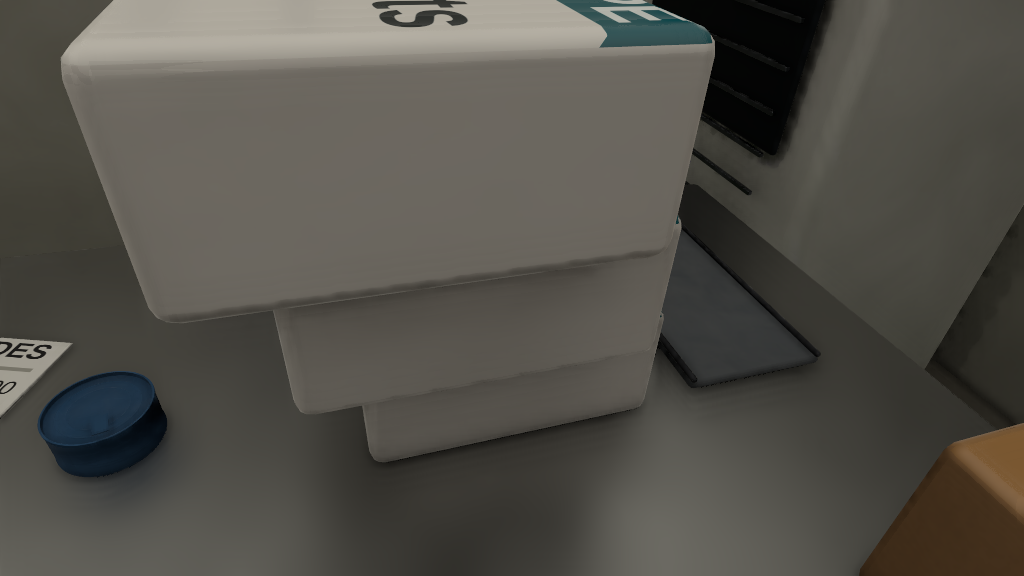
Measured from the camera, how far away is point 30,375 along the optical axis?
66.9 cm

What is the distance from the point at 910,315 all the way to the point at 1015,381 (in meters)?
0.44

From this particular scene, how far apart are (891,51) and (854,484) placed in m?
0.85

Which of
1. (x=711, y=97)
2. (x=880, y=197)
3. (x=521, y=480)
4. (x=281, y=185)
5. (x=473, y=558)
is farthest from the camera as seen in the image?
(x=711, y=97)

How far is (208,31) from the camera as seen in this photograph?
255 mm

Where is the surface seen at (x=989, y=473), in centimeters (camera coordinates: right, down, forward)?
(31.6, 12.3, 40.2)

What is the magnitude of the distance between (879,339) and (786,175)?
584 mm

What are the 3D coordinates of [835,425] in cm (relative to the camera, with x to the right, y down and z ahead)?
(35.7, 15.2, 67.1)

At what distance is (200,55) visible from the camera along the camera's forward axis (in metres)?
0.24

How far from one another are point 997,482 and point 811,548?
0.629 ft

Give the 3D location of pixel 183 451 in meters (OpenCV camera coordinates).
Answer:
(-0.325, 0.162, 0.602)

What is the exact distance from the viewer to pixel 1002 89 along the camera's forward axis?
122.2 cm

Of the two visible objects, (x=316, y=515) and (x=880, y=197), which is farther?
(x=880, y=197)

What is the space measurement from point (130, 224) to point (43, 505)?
43.5cm

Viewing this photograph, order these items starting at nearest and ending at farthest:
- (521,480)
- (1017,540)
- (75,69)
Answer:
(75,69) < (1017,540) < (521,480)

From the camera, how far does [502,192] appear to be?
12.55 inches

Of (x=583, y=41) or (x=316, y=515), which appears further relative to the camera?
(x=316, y=515)

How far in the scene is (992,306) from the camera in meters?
1.75

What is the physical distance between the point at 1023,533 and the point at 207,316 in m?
0.50

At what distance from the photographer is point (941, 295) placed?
1.58 meters

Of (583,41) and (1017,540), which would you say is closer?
(583,41)

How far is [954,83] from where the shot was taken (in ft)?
3.85

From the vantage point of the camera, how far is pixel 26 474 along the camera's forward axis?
1.876 feet
